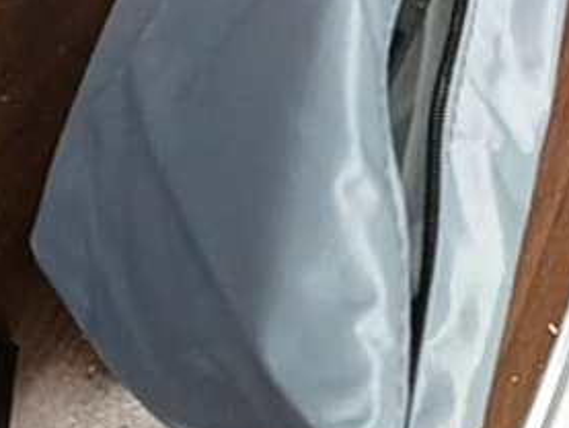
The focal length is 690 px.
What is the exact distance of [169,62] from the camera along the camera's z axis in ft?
0.352

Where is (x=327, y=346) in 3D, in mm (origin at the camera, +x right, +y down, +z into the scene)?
(5, 16, 82)

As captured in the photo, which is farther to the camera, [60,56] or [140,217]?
[60,56]

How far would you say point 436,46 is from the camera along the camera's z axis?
4.59 inches

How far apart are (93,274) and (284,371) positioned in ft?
0.179

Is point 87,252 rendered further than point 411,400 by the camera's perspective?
Yes

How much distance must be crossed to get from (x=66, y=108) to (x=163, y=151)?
0.254 ft

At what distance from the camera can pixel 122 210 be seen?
0.366ft

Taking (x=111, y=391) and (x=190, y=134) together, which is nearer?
(x=190, y=134)

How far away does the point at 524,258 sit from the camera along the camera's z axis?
267mm

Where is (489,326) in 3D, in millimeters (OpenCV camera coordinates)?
(34, 19, 111)

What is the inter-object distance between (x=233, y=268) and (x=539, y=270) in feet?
0.711

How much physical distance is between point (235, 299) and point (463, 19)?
71mm

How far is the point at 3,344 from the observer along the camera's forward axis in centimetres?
14.5

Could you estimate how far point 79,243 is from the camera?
128 mm

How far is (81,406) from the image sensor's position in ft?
0.532

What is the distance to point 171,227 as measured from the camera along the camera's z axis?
0.098 m
